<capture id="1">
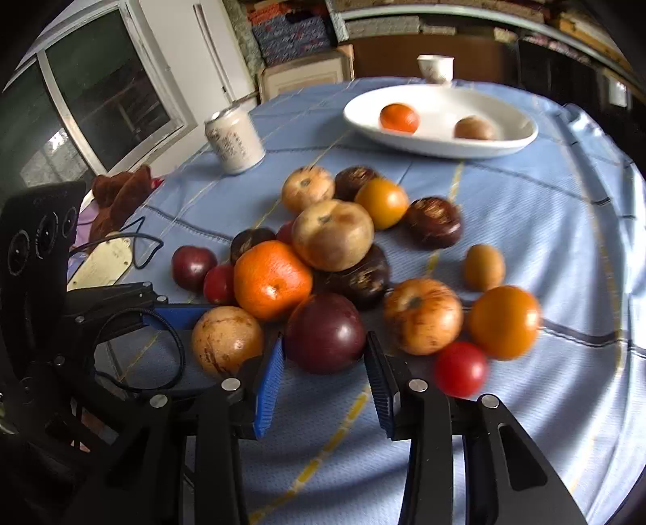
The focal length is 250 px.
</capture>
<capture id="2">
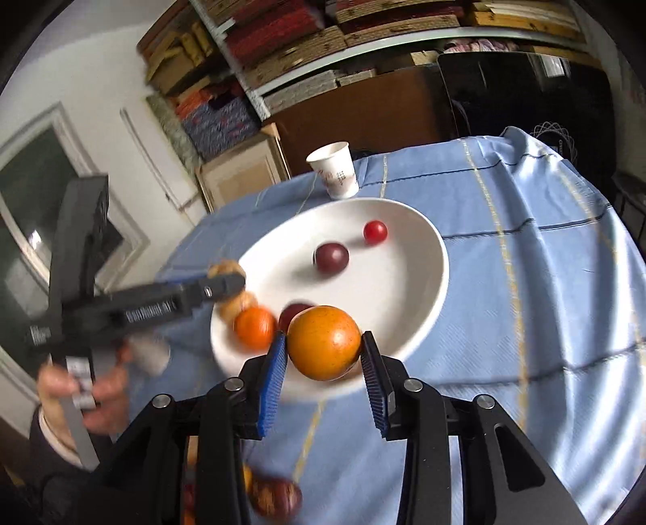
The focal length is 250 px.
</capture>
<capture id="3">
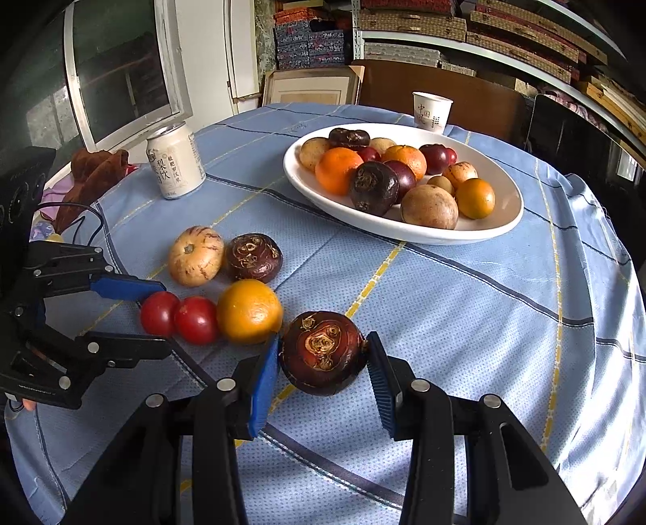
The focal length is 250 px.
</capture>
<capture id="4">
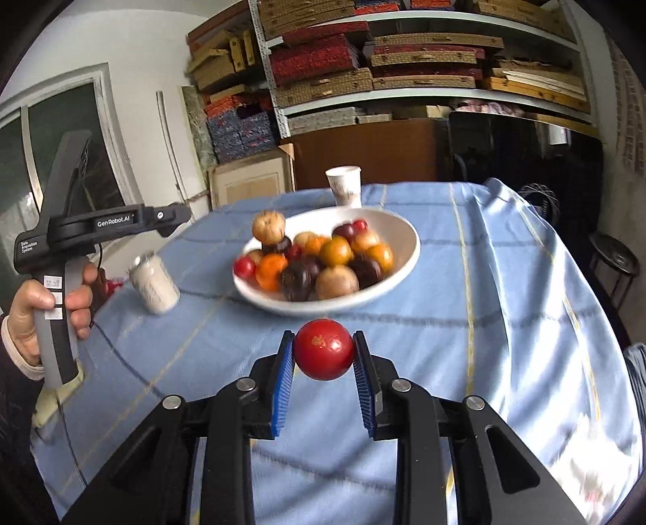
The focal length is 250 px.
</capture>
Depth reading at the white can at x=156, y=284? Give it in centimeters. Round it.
31 centimeters
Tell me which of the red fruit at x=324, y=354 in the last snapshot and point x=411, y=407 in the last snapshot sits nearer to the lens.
point x=411, y=407 in the last snapshot
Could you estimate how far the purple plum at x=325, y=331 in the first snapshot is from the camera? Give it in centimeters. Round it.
10 centimeters
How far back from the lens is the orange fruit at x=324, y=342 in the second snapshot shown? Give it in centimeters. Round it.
11 centimeters
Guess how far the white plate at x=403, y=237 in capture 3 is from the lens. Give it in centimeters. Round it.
16 centimeters
